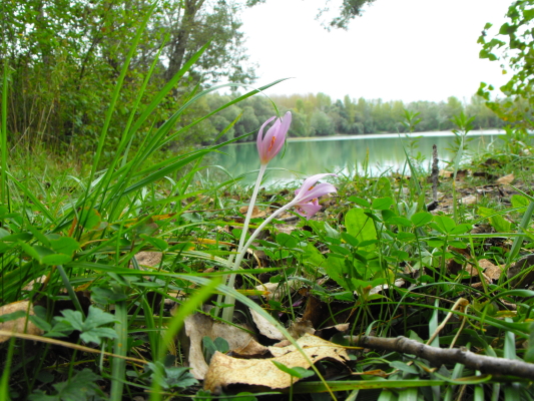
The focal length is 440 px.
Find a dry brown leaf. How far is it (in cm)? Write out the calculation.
Location: (268, 368)
Edge pixels: (204, 381), (344, 348)
Apparent size = √((344 − 204)² + (381 − 348)²) = 144 px
Physical size ≈ 8.7 cm
Distance from the camera = focal length × physical size ÷ apparent size = 440 × 8.7 ÷ 144 = 26.6 cm
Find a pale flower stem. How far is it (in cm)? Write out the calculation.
Location: (241, 238)
Edge pixels: (217, 314), (263, 163)
Apparent size = √((263 − 217)² + (314 − 163)²) = 158 px
Physical size ≈ 10.3 cm
Distance from the camera = focal length × physical size ÷ apparent size = 440 × 10.3 ÷ 158 = 28.7 cm
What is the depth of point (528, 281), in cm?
30.4
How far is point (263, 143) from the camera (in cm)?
30.3
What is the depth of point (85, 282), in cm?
28.0
